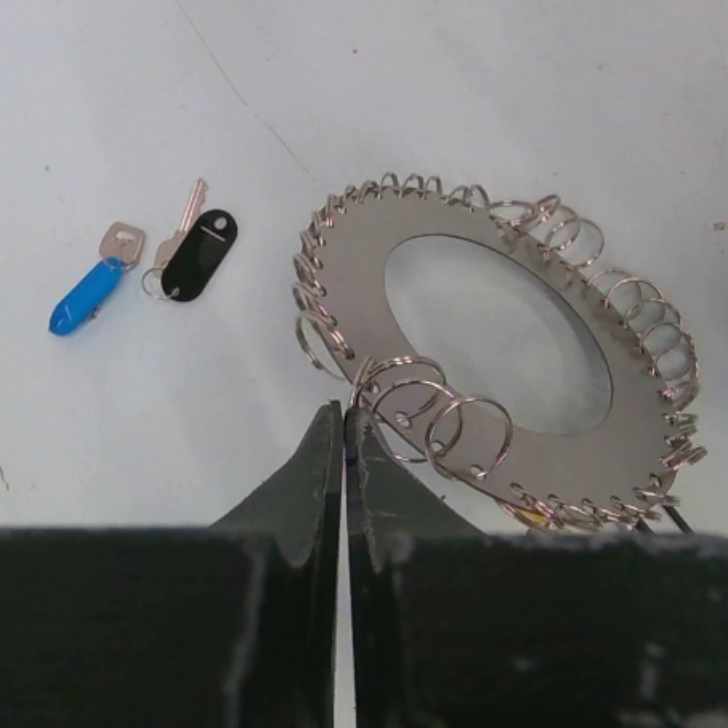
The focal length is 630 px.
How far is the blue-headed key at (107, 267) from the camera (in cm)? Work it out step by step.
Actual size: about 6.2 cm
Edges: (63, 334), (135, 228)
Size in pixels = sqrt((135 - 63)^2 + (334 - 228)^2) = 128 px
Depth = focal length * actual size / size in pixels = 630 * 6.2 / 128 = 30.5 cm
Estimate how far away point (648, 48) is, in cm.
26.7
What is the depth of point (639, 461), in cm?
21.9
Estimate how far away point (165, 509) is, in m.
0.275
